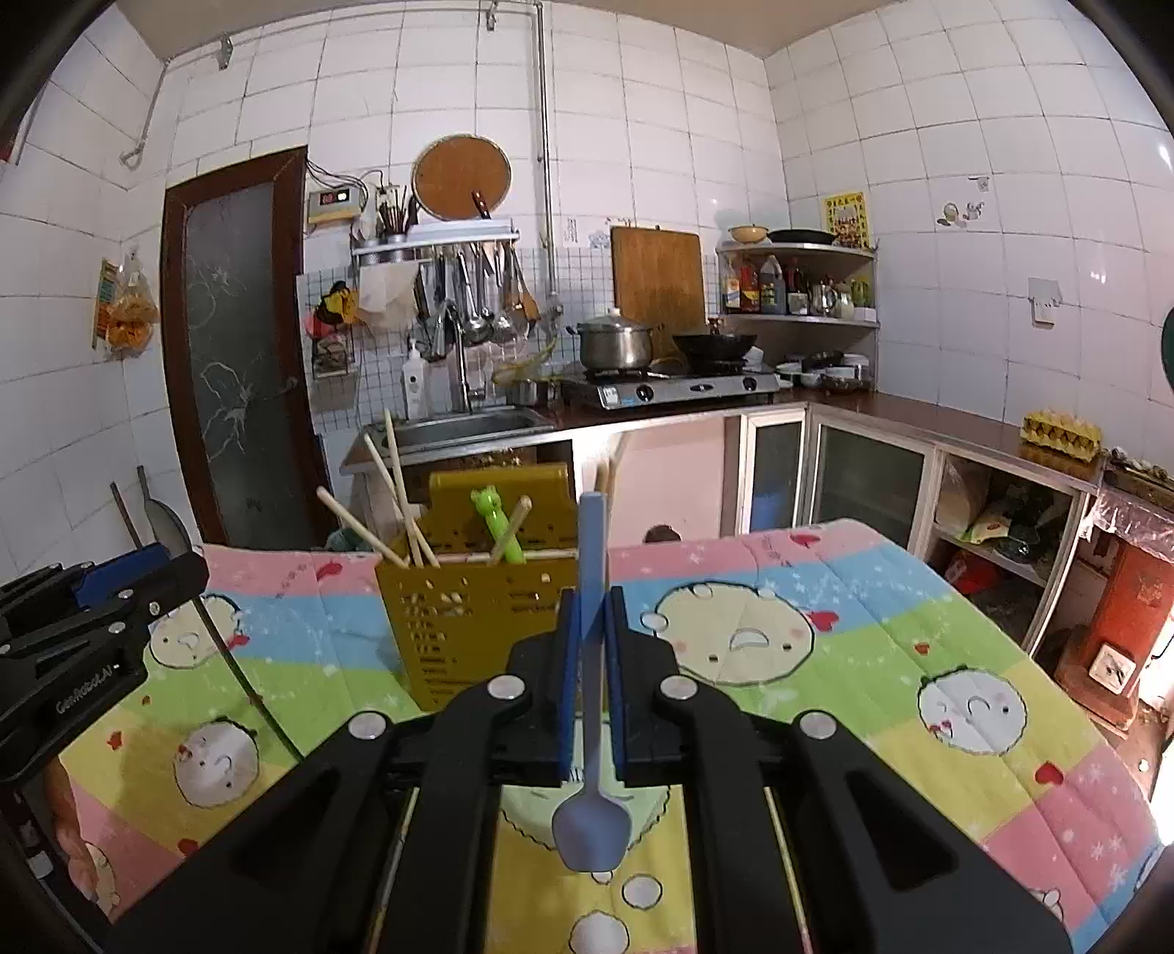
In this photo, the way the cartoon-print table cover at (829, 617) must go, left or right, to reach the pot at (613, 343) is left.
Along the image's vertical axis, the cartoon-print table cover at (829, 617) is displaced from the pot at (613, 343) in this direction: down.
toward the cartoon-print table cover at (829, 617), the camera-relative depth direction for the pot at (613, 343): closer
